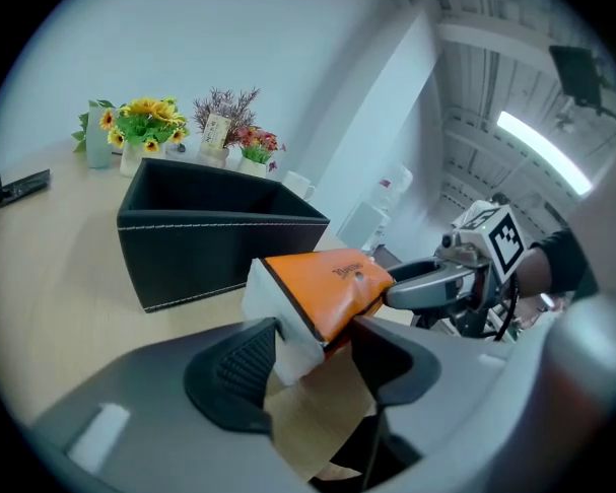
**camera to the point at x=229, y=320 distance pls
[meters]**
0.128

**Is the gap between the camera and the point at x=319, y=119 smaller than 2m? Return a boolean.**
true

